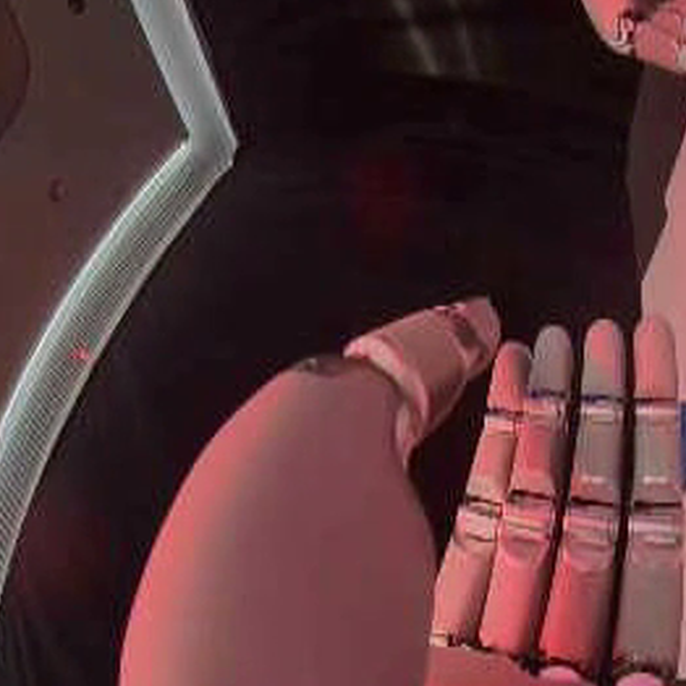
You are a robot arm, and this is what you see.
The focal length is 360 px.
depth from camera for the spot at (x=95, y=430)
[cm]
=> 128.8 centimeters
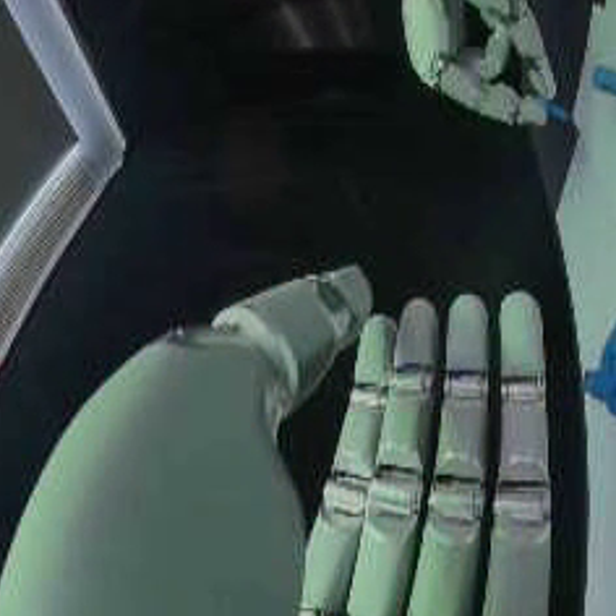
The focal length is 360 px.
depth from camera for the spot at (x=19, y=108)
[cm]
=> 136.2 centimeters
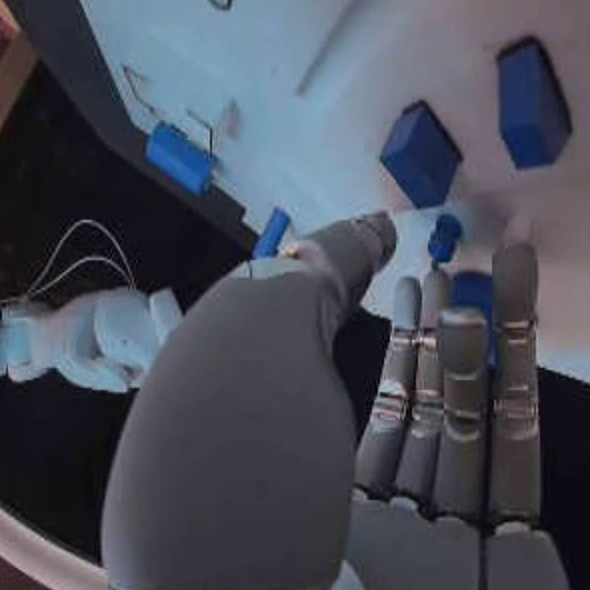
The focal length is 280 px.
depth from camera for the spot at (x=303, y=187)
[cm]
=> 18.1 centimeters
